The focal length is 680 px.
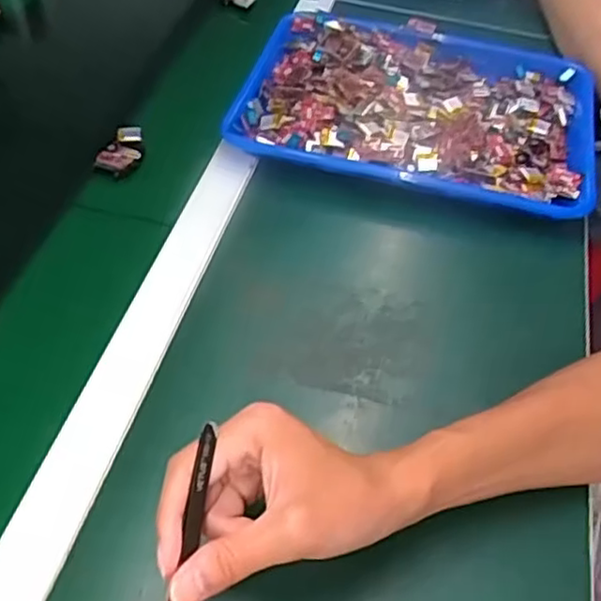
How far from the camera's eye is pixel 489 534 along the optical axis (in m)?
0.41

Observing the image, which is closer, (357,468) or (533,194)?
(357,468)

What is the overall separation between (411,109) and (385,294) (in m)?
0.23

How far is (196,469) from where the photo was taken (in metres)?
0.34

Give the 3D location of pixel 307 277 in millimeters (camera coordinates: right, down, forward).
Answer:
(5, -18, 544)

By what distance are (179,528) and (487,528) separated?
19.2 cm

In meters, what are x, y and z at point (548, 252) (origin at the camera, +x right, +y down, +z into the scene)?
(0.209, -0.040, 0.575)

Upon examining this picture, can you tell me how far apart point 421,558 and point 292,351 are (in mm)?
168

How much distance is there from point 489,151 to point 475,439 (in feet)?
1.06

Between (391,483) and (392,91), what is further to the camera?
(392,91)

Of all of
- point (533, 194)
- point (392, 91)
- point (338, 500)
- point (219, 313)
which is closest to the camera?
point (338, 500)

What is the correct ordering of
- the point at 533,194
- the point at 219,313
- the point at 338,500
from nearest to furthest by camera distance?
1. the point at 338,500
2. the point at 219,313
3. the point at 533,194

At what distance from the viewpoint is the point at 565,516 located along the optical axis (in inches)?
16.38

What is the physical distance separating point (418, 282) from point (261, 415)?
23.2 cm

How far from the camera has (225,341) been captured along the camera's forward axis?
1.625ft

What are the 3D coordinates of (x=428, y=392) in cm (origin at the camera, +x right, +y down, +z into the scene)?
(8.8, 6.4, 47.4)

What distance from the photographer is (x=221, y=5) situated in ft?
2.69

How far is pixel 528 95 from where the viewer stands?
26.86 inches

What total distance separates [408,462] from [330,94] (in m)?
0.40

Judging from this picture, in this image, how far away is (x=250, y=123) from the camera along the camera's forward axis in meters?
0.65

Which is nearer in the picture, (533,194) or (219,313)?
(219,313)

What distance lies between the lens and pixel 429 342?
0.50m

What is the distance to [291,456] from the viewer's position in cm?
34.2
